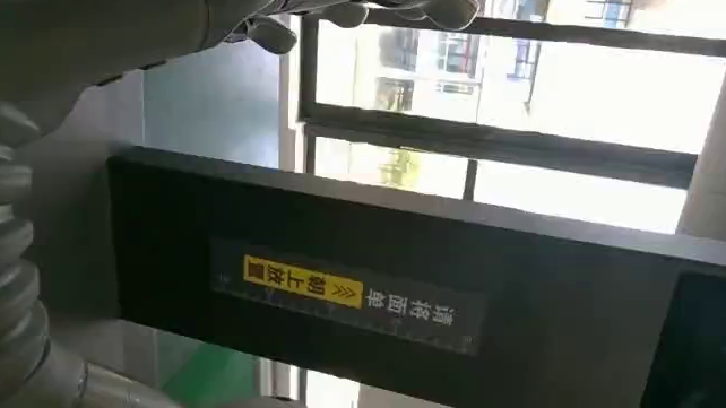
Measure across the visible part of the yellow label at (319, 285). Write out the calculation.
Actual size ≈ 8.9 cm
Opposite edges: (243, 267), (362, 295)
Size in pixels = √((362 − 243)² + (295 − 267)²) = 122 px
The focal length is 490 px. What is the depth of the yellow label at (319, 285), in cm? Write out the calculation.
Depth = focal length × actual size / size in pixels = 490 × 8.9 / 122 = 35.7 cm
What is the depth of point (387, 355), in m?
0.326
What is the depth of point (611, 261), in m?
0.273
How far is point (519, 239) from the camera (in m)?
0.286
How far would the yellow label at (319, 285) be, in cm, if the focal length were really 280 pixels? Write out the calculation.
Depth = focal length × actual size / size in pixels = 280 × 8.9 / 122 = 20.4 cm
